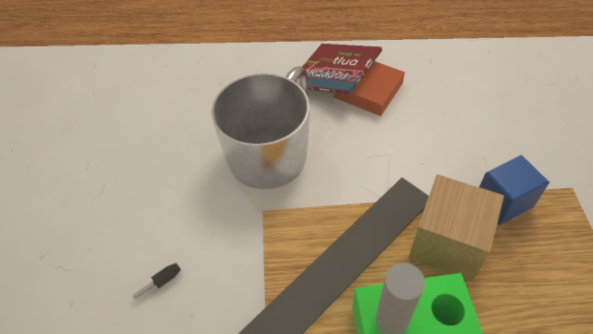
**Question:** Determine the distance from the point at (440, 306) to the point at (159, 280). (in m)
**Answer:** 0.21

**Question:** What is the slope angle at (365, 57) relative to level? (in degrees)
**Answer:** 18

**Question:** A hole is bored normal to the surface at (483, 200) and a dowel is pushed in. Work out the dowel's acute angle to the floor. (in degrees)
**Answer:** 90

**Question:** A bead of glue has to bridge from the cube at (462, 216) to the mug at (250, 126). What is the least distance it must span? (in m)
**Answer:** 0.11

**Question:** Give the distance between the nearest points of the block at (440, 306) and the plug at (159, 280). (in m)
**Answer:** 0.13

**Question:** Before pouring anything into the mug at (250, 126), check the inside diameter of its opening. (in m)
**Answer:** 0.08

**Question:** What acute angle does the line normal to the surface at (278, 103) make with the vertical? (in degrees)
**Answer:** 86

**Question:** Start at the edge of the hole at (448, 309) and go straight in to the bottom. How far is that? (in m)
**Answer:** 0.04

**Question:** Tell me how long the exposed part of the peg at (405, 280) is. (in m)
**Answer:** 0.06

